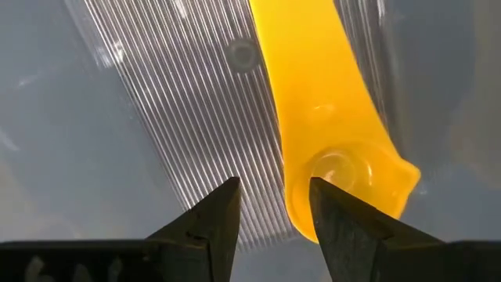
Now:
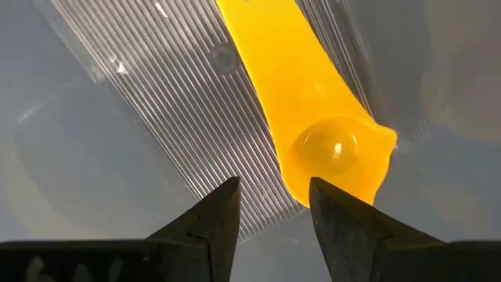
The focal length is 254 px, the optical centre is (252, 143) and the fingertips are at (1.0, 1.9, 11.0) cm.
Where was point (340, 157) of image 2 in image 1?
[353, 186]
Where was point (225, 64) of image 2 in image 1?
[243, 61]
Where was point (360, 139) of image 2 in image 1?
[376, 172]
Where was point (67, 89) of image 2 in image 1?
[63, 66]
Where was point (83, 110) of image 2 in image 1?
[76, 92]
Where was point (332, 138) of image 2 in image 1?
[347, 164]
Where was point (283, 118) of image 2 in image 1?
[297, 131]
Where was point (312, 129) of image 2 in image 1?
[329, 150]
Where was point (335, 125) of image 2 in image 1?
[353, 152]
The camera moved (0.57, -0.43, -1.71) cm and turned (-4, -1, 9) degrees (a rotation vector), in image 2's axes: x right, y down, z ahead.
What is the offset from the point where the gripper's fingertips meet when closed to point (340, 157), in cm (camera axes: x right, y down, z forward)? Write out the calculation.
Match in image 1: (353, 186)
Lens distortion: small
With the camera's turn undone = (353, 186) rotated by (4, 1, -9) degrees = (362, 152)
Shift in x = 362 - 340 = 22 px
Pixels from centre = 362 - 252 = 110 px
Depth = (focal length * move right - pixels from centre * move ahead) / shift = (254 * 0.57 - 110 * (-1.71)) / 22 = (144.78 - (-188.1)) / 22 = 332.88 / 22 = 15.1 cm
Right of the camera = (x - centre x) * depth / focal length = (340 - 252) * 15.1 / 254 = 5.2 cm
Down from the camera = (y - centre y) * depth / focal length = (157 - 143) * 15.1 / 254 = 0.8 cm
From the fingertips = (right, down, depth) - fingertips = (5.2, 0.8, 15.1) - (1.0, 1.9, 11.0) = (4.2, -1.1, 4.1) cm
Would the fingertips close on that exact spot? no
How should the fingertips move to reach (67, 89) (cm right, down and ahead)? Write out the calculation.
Match in image 1: (63, 66)
Lens distortion: small
With the camera's turn undone = (63, 66) rotated by (4, 1, -9) degrees = (55, 78)
Shift in x = 55 - 67 = -12 px
Pixels from centre = 55 - 252 = -197 px
Depth = (focal length * move right - pixels from centre * move ahead) / shift = (254 * 0.57 - (-197) * (-1.71)) / (-12) = (144.78 - 336.87) / (-12) = -192.09 / (-12) = 16.0 cm
Right of the camera = (x - centre x) * depth / focal length = (67 - 252) * 16.0 / 254 = -11.7 cm
Down from the camera = (y - centre y) * depth / focal length = (89 - 143) * 16.0 / 254 = -3.4 cm
From the fingertips = (right, down, depth) - fingertips = (-11.7, -3.4, 16.0) - (1.0, 1.9, 11.0) = (-12.7, -5.3, 5.0) cm
Would the fingertips close on that exact spot? no
